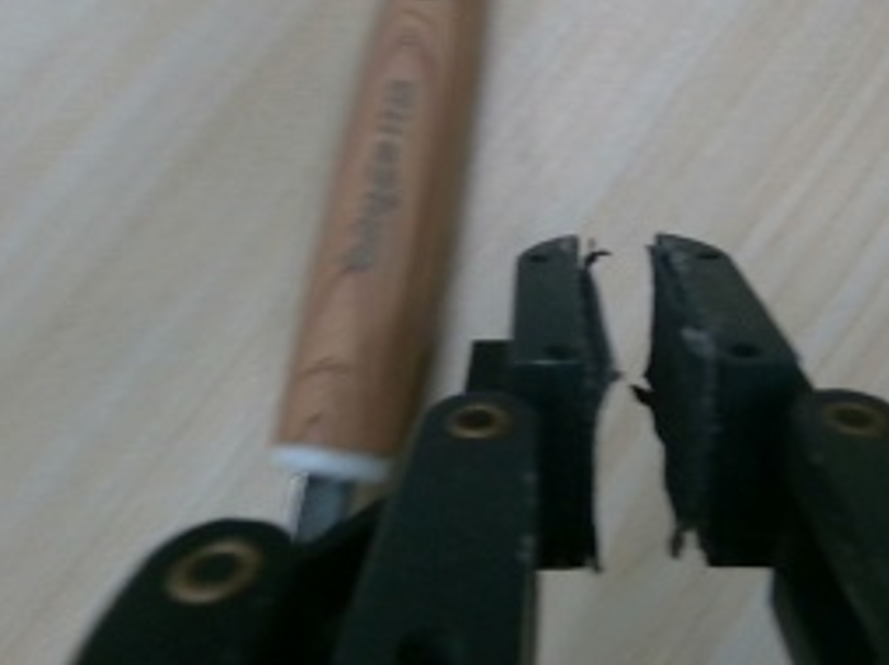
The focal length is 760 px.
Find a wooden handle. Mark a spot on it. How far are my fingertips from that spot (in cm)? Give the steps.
Where the fingertips would meet: at (621, 295), depth ≈ 11.4 cm
Wooden handle: at (383, 187), depth ≈ 15.3 cm
Forward = object depth − fingertip depth = 15.3 − 11.4 = 3.9 cm
Right of the fingertips ≈ -4.5 cm
Down from the fingertips ≈ -1.9 cm
Total distance = √(forward² + right² + down²) = √(3.9² + (-4.5)² + (-1.9)²) = 6.3 cm
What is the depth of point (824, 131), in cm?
16.6
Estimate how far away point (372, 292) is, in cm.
14.8
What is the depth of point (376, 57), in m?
0.162
